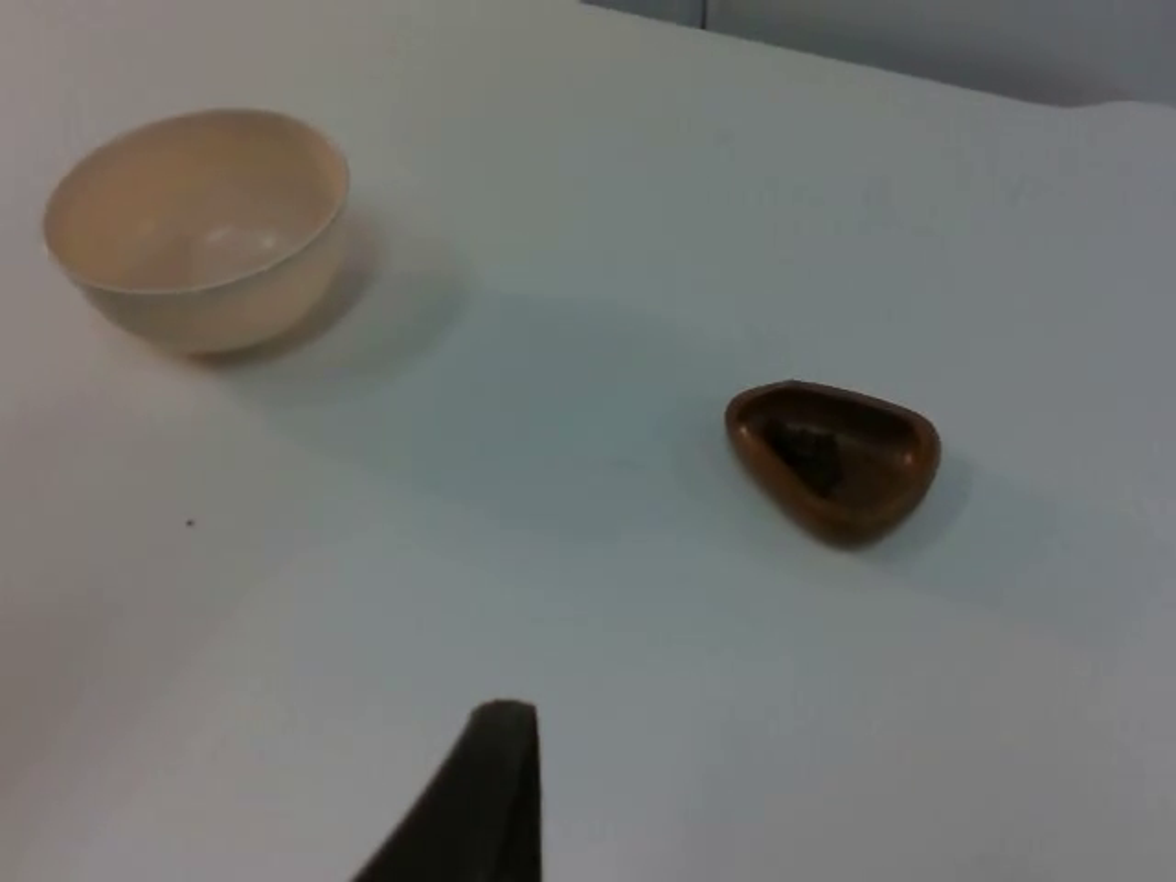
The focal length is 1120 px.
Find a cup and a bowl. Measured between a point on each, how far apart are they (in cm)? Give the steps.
Cup: pixel (835, 456), depth ≈ 49.9 cm
Bowl: pixel (197, 221), depth ≈ 61.0 cm
Offset in the image plane ≈ 34.6 cm
Depth offset = 61.0 − 49.9 = 11.1 cm
Straight-line distance = √(offset in the image plane² + depth offset²) = √(34.6² + 11.1²) = 36.3 cm
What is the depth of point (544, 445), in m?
0.522
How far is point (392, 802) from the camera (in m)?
0.411
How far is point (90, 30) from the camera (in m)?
0.795
